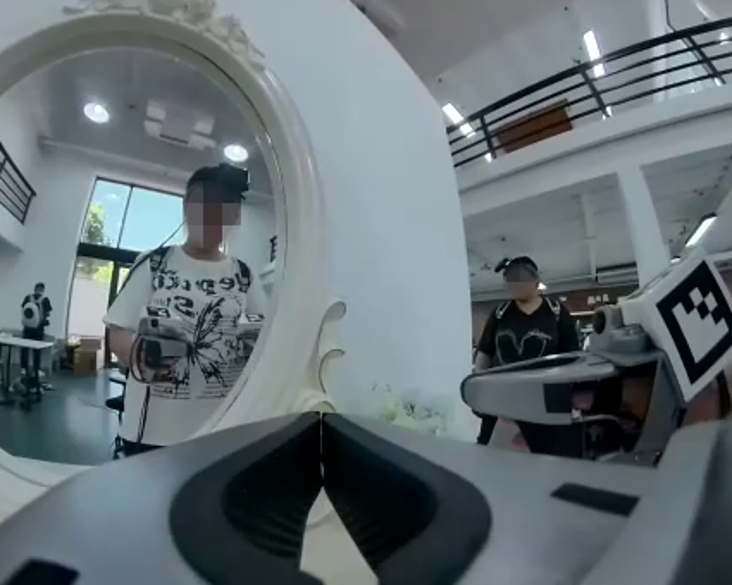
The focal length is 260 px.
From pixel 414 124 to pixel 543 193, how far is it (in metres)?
2.447

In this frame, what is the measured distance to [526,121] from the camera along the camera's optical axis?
2.605 m

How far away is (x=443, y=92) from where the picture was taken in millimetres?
3989

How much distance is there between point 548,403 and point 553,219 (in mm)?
3850

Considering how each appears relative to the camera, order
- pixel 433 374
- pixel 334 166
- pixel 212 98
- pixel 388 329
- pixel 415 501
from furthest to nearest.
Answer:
pixel 433 374 → pixel 388 329 → pixel 334 166 → pixel 212 98 → pixel 415 501

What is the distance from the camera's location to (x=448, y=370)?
660mm

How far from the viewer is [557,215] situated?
9.678ft

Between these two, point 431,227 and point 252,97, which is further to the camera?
point 431,227

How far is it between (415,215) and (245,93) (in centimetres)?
44.0

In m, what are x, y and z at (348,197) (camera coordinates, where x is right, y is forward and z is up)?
(-0.026, 0.424, 0.162)

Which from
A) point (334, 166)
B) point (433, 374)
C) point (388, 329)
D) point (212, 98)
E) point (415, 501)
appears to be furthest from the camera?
point (433, 374)

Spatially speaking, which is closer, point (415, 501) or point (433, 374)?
point (415, 501)

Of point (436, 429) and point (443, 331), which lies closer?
point (436, 429)

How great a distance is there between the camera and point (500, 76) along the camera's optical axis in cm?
345.3

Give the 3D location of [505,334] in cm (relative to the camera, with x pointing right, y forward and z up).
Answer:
(81.8, 146.4, -24.5)

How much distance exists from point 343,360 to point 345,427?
0.283 m

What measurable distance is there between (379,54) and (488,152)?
2.795 metres

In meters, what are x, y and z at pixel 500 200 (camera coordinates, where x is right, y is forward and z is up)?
(1.519, 2.732, 1.010)

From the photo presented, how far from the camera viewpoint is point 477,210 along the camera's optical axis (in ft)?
9.570

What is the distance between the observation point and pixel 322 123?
1.295ft

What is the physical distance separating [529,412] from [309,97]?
513 mm

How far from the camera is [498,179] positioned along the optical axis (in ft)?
8.966

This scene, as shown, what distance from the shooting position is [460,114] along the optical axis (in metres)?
4.202
